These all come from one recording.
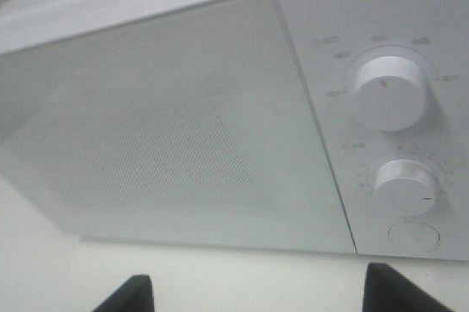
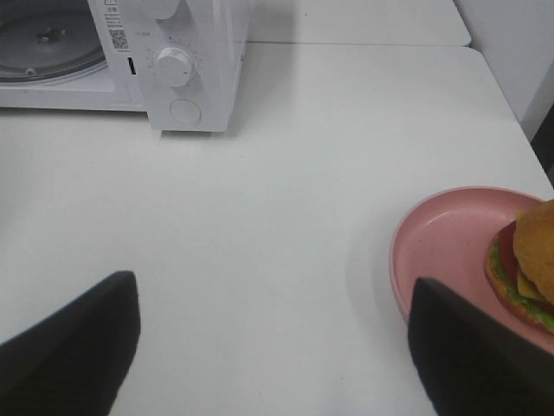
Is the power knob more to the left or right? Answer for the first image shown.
Right
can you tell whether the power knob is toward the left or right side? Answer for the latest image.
Left
